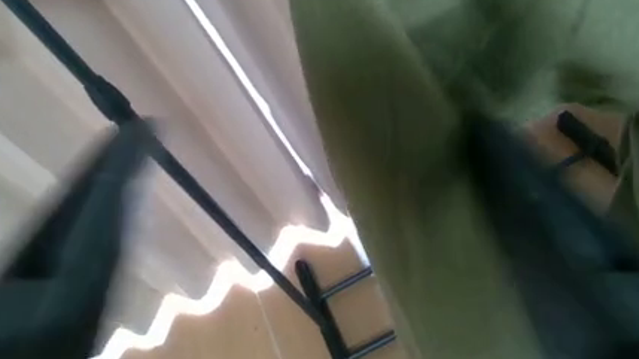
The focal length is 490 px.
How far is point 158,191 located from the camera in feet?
3.40

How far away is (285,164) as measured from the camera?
3.456 ft

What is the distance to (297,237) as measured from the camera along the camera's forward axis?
1321 mm

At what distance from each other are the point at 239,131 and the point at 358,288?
1.600 feet

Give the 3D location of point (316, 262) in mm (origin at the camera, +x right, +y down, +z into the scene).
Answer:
(-13, 211, 1281)

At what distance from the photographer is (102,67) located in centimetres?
77.5

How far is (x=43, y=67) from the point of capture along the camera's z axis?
2.466ft

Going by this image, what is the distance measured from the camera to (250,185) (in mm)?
1155

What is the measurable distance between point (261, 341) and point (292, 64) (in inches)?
27.30

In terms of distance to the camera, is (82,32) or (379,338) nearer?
(82,32)

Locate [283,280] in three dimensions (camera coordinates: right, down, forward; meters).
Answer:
(-0.071, 0.188, 0.931)

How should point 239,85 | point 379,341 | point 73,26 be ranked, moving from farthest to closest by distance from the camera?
point 379,341 → point 239,85 → point 73,26

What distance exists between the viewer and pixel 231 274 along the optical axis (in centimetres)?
133.8

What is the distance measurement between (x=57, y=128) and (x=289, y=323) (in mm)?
707

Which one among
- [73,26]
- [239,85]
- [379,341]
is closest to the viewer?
[73,26]

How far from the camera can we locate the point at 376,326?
3.735ft

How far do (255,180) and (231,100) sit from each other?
0.27 meters

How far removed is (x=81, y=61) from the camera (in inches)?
19.53

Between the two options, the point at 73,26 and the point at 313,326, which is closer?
the point at 73,26

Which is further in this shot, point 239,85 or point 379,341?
point 379,341

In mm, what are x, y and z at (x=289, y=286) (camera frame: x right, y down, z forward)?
(-61, 204, 956)

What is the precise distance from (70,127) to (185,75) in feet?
0.75

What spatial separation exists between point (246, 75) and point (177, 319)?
0.78m
